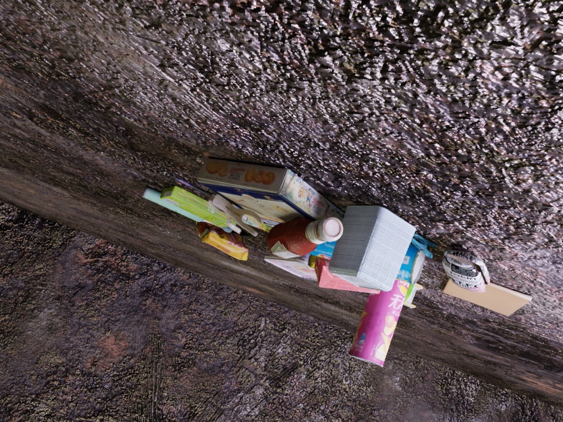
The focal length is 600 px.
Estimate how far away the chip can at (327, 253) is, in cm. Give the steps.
Edges: (319, 244), (423, 266)
Actual size across the line of sight ~ 18.6 cm
Apparent size = sqrt((423 - 319)**2 + (266 - 244)**2) = 106 px
Depth = focal length * actual size / apparent size = 600 * 18.6 / 106 = 105.3 cm
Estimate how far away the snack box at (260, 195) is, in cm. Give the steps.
Edges: (198, 174), (342, 217)
Actual size across the line of sight ~ 24.6 cm
Apparent size = sqrt((342 - 198)**2 + (217 - 174)**2) = 150 px
Depth = focal length * actual size / apparent size = 600 * 24.6 / 150 = 98.4 cm
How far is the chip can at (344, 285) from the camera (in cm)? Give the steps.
Edges: (314, 256), (372, 294)
Actual size across the line of sight ~ 14.2 cm
Apparent size = sqrt((372 - 314)**2 + (294 - 256)**2) = 69 px
Depth = focal length * actual size / apparent size = 600 * 14.2 / 69 = 123.5 cm
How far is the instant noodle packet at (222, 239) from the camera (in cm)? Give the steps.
Edges: (195, 225), (248, 253)
Actual size across the line of sight ~ 14.8 cm
Apparent size = sqrt((248 - 195)**2 + (253 - 225)**2) = 60 px
Depth = focal length * actual size / apparent size = 600 * 14.8 / 60 = 148.0 cm
